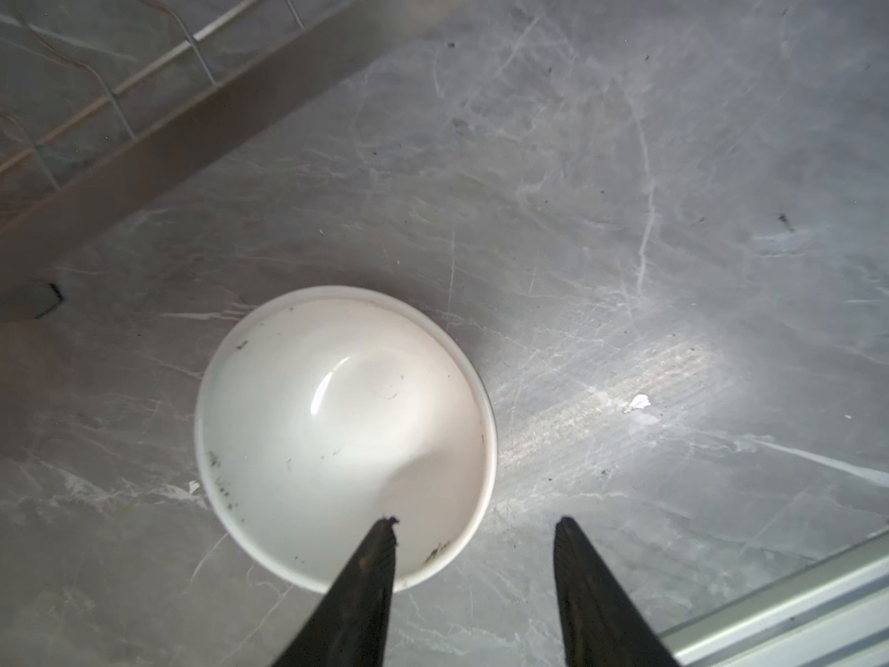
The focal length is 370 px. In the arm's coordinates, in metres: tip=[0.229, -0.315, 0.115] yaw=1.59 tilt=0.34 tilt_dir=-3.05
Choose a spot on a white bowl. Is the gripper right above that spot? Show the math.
White bowl: pixel (345, 424)
Going straight down, the gripper lands at: (480, 453)
Gap right in the picture: about -0.073 m
Gap up in the picture: about -0.012 m, after correcting for the viewing angle (in raw pixels, the point is above the landing spot)
Picture right, in the arm's axes = (cos(yaw), sin(yaw)) = (cos(1.59), sin(1.59)) = (-0.019, 1.000)
Picture up, in the arm's axes = (-sin(yaw), cos(yaw)) = (-1.000, -0.019)
Move = gap right * picture right + gap up * picture up = -0.073 * (-0.019, 1.000) + (-0.012) * (-1.000, -0.019) = (0.013, -0.073) m
Target = tip + move = (0.229, -0.315) + (0.013, -0.073) = (0.242, -0.388) m
Distance to move = sqrt(0.013^2 + (-0.073)^2) = 0.074 m
Lined up (within 0.02 m)? 0.074 >= 0.02, so no
